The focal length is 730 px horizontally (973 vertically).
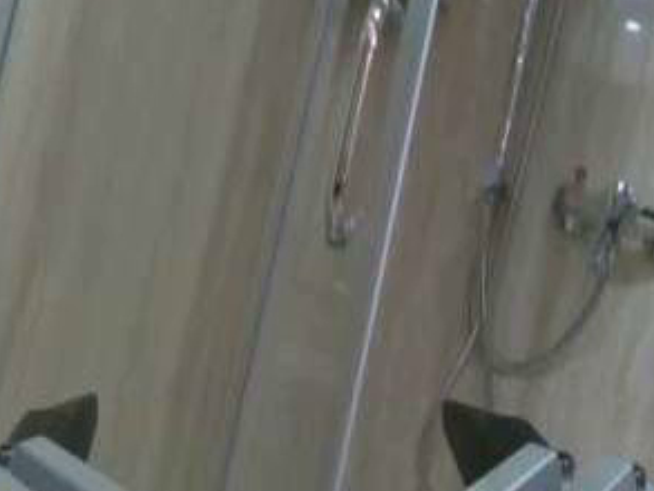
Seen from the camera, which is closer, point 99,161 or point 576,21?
point 99,161

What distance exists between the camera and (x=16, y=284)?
25.49 inches

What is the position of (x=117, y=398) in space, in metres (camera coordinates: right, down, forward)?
(-0.175, 0.094, 0.595)

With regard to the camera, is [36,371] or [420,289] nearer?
[36,371]

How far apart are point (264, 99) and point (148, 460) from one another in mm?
235

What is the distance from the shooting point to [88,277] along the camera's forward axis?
61.8cm

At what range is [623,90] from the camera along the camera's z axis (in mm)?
1264

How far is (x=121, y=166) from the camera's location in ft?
2.03

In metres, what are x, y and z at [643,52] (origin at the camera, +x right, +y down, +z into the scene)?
(0.513, -0.241, 1.259)

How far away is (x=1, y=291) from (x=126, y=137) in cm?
16.8

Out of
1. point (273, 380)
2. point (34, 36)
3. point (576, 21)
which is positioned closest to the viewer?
point (273, 380)

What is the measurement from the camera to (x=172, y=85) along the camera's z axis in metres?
0.61

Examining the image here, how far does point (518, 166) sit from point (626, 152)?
0.17 m

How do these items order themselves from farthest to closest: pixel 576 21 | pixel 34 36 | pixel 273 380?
pixel 576 21, pixel 34 36, pixel 273 380

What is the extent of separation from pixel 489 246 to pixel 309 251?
0.81 m

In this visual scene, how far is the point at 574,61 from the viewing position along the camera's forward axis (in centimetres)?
129.7

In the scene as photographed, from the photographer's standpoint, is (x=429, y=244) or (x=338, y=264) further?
(x=429, y=244)

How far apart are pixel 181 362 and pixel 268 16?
0.22 m

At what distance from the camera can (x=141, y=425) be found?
1.921 feet

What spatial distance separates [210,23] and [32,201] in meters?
0.21

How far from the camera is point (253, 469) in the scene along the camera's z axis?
1.812 feet

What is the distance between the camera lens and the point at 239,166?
579 mm

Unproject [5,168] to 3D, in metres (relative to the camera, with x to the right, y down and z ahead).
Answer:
(-0.309, -0.055, 0.666)
